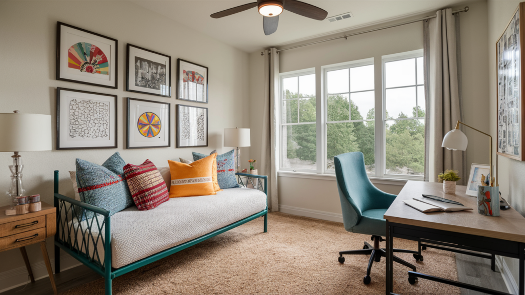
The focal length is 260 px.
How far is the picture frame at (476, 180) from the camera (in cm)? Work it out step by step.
Endpoints: (481, 164), (474, 196)
Real size: about 27.4 cm
Apparent size = sqrt((481 - 474)^2 + (196 - 164)^2) = 33 px
Depth = focal length * real size / apparent size = 260 * 27.4 / 33 = 215.9 cm
